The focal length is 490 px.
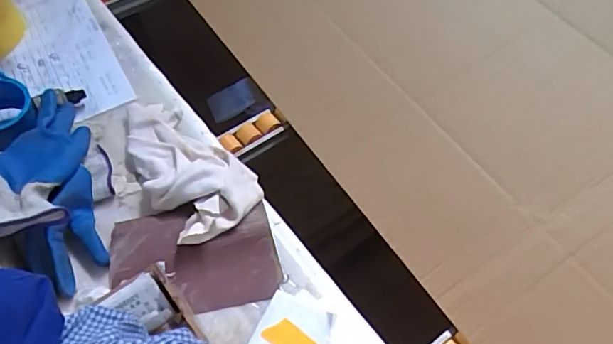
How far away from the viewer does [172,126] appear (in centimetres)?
57.0

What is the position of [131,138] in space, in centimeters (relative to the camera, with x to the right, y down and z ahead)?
(-20.0, -3.9, 55.9)

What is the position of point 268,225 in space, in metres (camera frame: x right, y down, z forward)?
(-0.039, 0.055, 0.498)

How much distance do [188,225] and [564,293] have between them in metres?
0.369

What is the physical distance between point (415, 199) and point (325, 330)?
194mm

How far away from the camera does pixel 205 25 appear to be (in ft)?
2.593

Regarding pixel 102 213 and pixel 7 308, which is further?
pixel 102 213

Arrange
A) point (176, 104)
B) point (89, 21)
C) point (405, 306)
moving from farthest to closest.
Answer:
point (405, 306), point (89, 21), point (176, 104)

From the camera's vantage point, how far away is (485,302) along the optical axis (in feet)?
1.574

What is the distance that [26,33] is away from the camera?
0.675 metres

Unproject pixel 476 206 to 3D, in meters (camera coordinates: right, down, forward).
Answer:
(0.181, 0.037, 0.519)

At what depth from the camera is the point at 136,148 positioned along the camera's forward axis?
0.550 metres

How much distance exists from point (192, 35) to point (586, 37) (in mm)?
580

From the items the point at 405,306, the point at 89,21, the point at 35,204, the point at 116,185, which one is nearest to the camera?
the point at 35,204

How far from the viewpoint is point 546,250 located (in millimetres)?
482

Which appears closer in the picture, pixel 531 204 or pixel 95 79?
pixel 531 204

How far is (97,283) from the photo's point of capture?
18.58 inches

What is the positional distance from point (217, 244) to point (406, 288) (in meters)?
0.521

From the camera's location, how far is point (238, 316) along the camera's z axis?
1.495 ft

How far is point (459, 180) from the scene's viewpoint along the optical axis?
0.536 m

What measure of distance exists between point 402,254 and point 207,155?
0.771 feet

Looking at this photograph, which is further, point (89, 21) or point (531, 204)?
point (89, 21)

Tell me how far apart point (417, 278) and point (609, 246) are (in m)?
0.185
